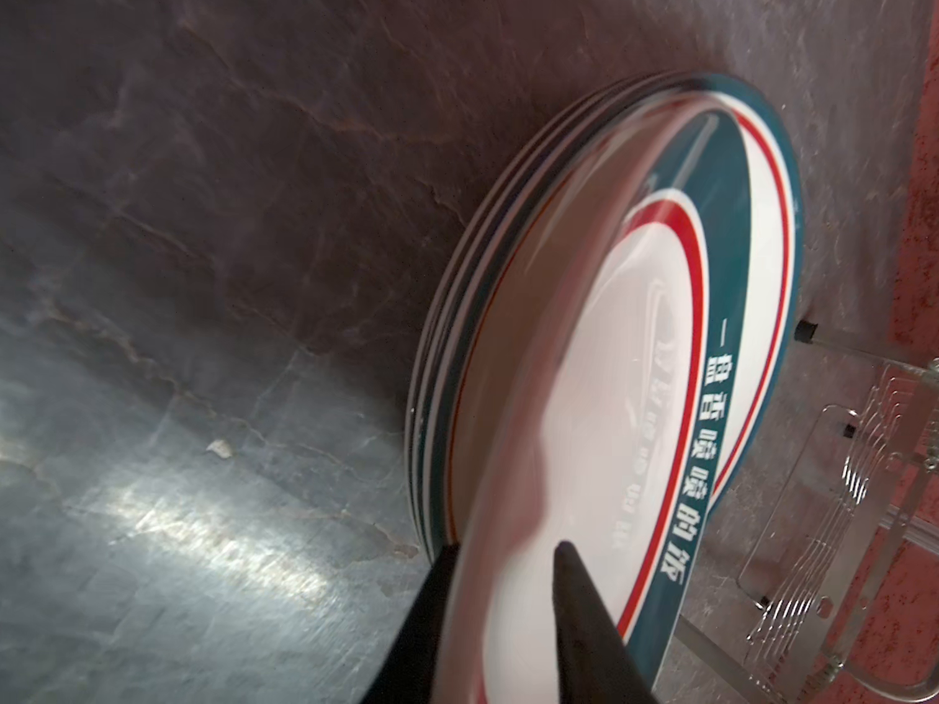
- Tell me the along-axis distance from the gripper's tips to the teal-rimmed plate at (749, 250).
A. 22.2 centimeters
B. 10.4 centimeters
- B
- Using the camera on the wrist, should the hand be nudged up or down to point right at the teal-rimmed plate at (749, 250)?
A. up
B. down
- A
- The teal-rimmed plate at (749, 250) sideways from the fingers: how far?
A. left 9.8 centimeters
B. right 9.8 centimeters
- B
